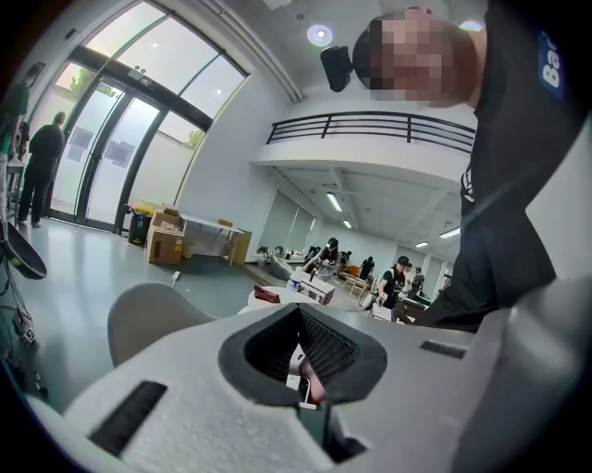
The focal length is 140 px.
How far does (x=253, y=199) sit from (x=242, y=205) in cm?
37.1

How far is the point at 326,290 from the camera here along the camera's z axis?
1.824 metres

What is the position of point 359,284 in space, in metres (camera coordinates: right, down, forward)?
(2.114, 1.619, 4.374)

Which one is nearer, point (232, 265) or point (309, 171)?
point (232, 265)

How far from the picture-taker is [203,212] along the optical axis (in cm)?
252.1

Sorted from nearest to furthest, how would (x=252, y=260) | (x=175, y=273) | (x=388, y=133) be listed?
1. (x=175, y=273)
2. (x=388, y=133)
3. (x=252, y=260)

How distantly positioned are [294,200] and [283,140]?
90.11 inches

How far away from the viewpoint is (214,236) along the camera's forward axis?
2627 millimetres

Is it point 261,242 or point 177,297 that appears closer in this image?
point 177,297

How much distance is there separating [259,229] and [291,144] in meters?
2.462

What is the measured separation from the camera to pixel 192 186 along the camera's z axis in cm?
219.7

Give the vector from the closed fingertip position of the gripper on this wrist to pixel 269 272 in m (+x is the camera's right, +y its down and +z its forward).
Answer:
(-0.822, 1.014, 3.949)

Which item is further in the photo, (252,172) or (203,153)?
(252,172)

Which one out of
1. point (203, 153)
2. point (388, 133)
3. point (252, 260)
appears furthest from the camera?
point (252, 260)

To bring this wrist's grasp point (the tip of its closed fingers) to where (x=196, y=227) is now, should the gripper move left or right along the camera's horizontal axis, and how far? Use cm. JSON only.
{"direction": "left", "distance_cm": 186.3}

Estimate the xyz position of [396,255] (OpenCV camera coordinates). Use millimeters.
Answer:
(4336, 831, 5332)

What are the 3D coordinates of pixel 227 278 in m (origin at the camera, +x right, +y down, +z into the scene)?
(-1.141, 0.691, 2.099)

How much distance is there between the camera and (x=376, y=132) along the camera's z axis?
6.067 feet

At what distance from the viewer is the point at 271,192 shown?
12.902ft

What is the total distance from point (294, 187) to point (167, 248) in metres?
4.017

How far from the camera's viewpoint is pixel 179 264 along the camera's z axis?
175.0cm

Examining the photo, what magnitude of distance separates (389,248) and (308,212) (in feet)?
12.688

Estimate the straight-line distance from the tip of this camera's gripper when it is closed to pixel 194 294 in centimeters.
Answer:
181.8

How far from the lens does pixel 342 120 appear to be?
2.179 meters

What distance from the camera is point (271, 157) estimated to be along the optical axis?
8.737 feet

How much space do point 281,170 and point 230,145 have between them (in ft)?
5.005

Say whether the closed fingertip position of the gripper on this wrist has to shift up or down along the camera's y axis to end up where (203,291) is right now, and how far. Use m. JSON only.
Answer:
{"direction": "down", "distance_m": 0.630}
